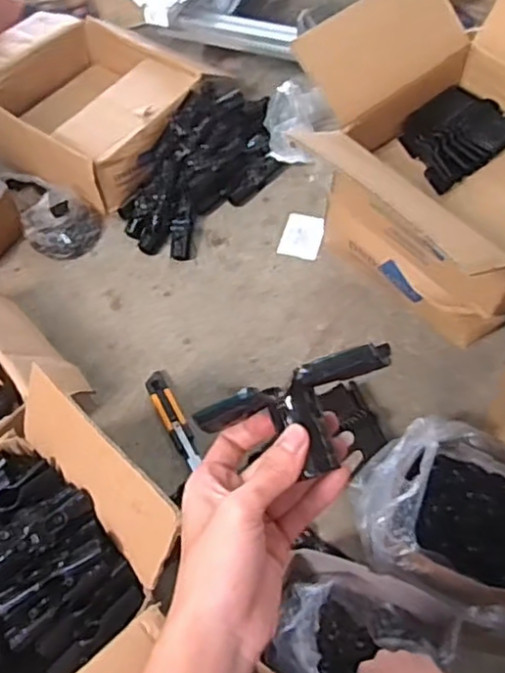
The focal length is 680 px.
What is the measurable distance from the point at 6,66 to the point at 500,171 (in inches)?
35.39

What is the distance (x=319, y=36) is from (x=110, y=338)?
546mm

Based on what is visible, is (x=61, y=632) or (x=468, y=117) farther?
(x=468, y=117)

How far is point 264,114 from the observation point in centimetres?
126.2

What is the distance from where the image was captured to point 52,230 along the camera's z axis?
1.183 meters

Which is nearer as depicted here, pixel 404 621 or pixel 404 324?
pixel 404 621

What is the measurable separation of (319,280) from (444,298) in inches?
8.92

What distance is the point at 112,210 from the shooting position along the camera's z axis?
122.7 centimetres

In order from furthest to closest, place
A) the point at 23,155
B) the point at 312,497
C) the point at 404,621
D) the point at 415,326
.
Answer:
the point at 23,155 > the point at 415,326 > the point at 404,621 > the point at 312,497

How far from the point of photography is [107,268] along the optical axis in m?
1.185

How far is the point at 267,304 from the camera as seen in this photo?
1122mm

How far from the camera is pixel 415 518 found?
805 millimetres

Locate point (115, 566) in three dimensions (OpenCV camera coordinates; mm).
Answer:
(-154, 259, 744)

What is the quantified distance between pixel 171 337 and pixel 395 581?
0.502 metres

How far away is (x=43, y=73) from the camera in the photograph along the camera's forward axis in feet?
4.423

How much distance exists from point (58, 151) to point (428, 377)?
2.448 feet

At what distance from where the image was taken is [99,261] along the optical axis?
119.2 centimetres

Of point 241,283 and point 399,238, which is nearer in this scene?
point 399,238

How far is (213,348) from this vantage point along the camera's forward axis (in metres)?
1.070

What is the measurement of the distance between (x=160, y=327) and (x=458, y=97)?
22.96 inches

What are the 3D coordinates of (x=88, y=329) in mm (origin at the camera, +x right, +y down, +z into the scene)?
(-275, -12, 1119)

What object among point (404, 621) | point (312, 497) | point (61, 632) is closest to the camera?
point (312, 497)

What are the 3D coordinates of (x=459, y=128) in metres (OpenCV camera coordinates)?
(0.309, -0.312, 1.072)
